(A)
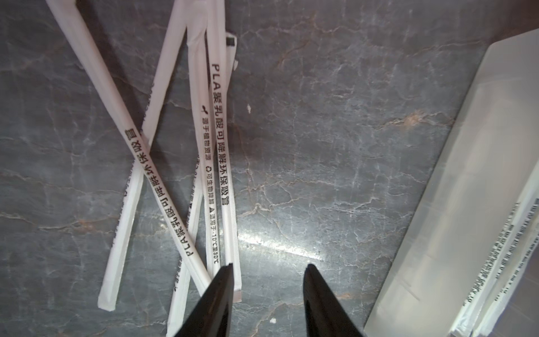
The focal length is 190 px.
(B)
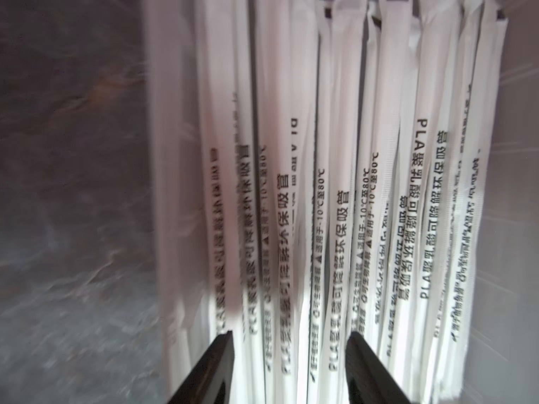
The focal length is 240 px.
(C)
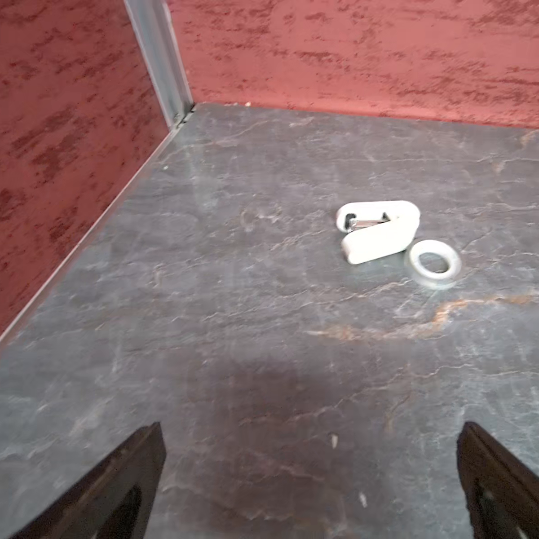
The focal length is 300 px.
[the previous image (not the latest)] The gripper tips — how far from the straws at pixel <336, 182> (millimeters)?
71 mm.
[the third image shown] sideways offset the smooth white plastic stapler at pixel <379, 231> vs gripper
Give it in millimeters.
Right 58 mm.
